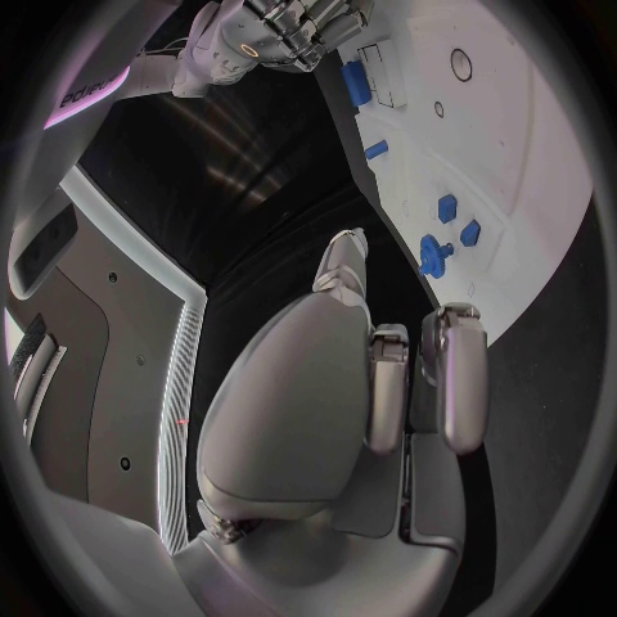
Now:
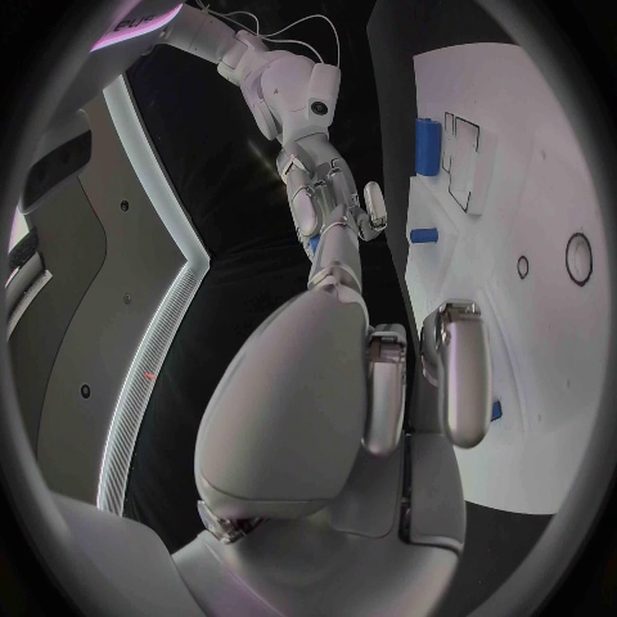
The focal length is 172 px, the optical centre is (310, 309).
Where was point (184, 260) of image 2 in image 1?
[182, 302]
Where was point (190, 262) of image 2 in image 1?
[188, 302]
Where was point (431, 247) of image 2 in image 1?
[386, 156]
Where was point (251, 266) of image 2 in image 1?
[245, 277]
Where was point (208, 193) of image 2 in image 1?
[186, 230]
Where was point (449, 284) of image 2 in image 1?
[409, 173]
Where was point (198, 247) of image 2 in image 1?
[191, 284]
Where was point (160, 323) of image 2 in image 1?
[176, 369]
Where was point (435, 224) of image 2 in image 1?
[382, 137]
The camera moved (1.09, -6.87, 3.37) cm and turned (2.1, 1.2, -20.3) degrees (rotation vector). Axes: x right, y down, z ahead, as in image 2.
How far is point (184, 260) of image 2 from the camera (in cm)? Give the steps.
Match in image 1: (182, 302)
Lens distortion: too large to triangulate
Estimated depth: about 141.2 cm
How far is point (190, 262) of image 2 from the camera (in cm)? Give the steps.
Match in image 1: (188, 302)
Lens distortion: too large to triangulate
Estimated depth: about 148.2 cm
